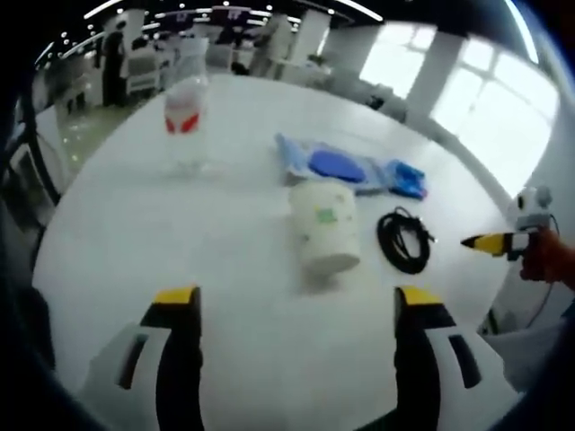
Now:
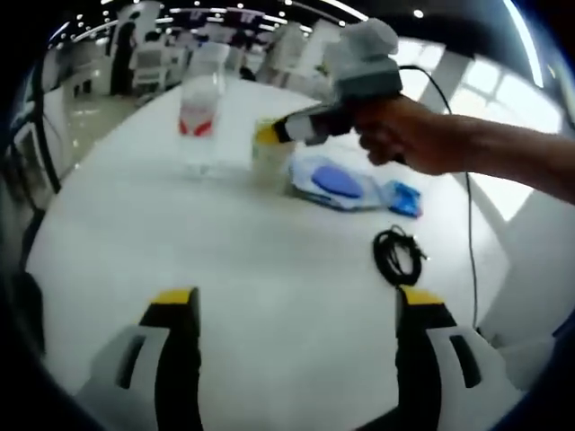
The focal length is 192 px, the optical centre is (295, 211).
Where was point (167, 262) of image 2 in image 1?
[164, 263]
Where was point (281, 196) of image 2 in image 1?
[278, 186]
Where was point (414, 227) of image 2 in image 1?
[419, 208]
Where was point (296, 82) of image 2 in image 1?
[290, 72]
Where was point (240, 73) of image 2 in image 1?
[232, 69]
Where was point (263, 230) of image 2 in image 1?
[260, 222]
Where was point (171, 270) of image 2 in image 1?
[168, 271]
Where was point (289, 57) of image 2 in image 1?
[282, 49]
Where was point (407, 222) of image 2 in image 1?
[412, 203]
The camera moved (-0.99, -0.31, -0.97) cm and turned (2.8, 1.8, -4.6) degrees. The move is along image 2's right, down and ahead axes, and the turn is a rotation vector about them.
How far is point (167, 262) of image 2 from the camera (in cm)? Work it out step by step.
In image 1: (164, 263)
Lens distortion: too large to triangulate
Estimated depth: about 14.8 cm
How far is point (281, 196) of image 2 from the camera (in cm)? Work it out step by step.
In image 1: (278, 186)
Lens distortion: small
With the camera's turn undone = (278, 186) rotated by (-2.8, -1.8, 4.6) degrees = (274, 194)
Disparity in x = 274 - 281 = -7 px, too small to triangulate
Estimated depth: about 27.2 cm
